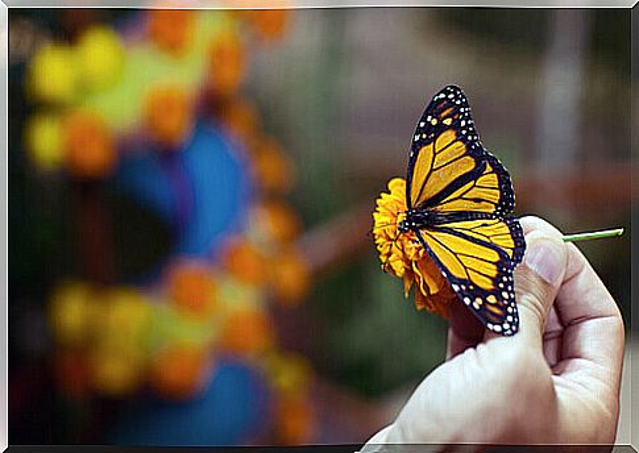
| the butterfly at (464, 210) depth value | 51 cm |
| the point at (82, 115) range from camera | 55 cm |
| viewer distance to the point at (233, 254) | 56 cm |
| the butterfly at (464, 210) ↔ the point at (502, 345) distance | 5 cm |
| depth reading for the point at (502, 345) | 50 cm |
